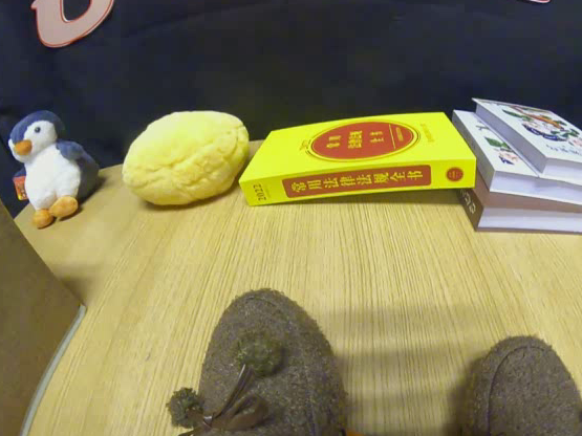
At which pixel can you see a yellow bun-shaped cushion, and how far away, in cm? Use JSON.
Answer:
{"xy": [186, 157], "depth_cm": 39.9}

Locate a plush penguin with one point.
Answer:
(46, 166)

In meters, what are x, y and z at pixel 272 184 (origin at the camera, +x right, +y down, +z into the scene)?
(-0.023, -0.046, 0.406)

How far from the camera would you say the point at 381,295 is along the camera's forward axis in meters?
0.277

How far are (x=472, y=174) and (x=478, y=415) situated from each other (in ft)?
0.995

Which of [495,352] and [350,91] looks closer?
[495,352]

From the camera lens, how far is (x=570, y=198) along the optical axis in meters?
0.313

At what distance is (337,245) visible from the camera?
0.345 meters

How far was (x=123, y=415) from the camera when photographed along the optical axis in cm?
19.8

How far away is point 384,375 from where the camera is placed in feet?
0.671

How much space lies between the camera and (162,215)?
1.463 ft

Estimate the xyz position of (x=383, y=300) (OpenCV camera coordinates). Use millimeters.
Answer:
(77, 77, 272)

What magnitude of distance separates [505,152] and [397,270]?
0.239m

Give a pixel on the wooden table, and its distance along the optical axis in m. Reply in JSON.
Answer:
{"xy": [386, 270], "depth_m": 0.304}

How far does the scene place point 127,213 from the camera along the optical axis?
0.468 m

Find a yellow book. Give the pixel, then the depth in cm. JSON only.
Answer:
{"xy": [360, 157], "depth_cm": 38.9}

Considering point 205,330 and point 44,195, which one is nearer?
point 205,330

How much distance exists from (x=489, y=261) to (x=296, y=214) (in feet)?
0.728

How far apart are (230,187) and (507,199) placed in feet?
1.170

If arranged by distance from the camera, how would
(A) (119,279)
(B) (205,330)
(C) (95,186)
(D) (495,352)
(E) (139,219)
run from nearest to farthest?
(D) (495,352) < (B) (205,330) < (A) (119,279) < (E) (139,219) < (C) (95,186)

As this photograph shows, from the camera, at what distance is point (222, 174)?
0.429m
